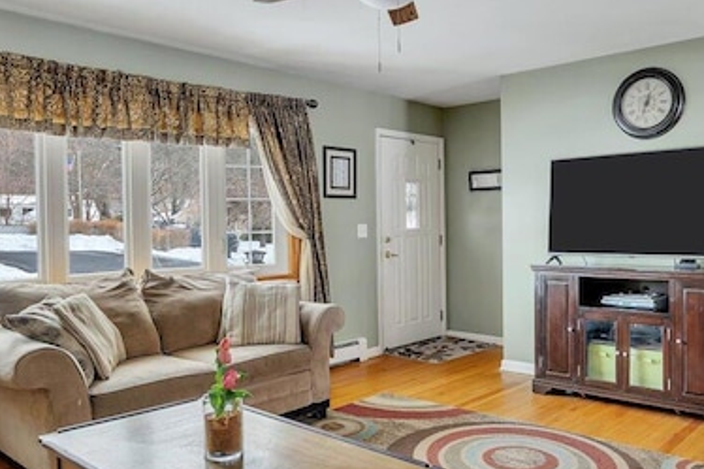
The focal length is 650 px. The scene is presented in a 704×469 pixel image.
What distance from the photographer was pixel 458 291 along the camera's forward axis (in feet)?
21.8

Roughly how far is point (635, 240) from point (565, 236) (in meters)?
0.51

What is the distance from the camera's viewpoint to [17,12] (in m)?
3.74

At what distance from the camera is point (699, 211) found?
13.0 ft

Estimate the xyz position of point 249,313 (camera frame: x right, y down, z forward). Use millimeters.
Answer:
(-625, 485, 4057)

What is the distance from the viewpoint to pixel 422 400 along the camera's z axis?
4.40m

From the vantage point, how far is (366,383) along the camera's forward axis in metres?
4.94

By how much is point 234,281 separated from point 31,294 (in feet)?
4.03

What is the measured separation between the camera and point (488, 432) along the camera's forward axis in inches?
146

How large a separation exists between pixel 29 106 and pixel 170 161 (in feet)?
3.23

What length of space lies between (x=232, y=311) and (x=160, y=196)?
1000 mm

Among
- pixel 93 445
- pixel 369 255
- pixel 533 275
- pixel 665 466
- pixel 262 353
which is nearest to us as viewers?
pixel 93 445

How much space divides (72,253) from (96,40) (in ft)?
4.33

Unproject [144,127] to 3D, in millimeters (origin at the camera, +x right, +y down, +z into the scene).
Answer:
(-1328, -692, 4239)

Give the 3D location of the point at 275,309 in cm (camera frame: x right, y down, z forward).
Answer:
(-47, 46, 407)

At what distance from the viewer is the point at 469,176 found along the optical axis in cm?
648

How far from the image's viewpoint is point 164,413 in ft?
8.58

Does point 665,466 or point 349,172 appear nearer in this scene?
point 665,466

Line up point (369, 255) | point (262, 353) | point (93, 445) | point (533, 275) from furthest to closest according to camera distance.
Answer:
point (369, 255)
point (533, 275)
point (262, 353)
point (93, 445)

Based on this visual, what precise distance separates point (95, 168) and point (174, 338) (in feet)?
3.91

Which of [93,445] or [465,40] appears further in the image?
[465,40]

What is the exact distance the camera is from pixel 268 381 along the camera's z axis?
12.4ft

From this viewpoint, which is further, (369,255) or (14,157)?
(369,255)
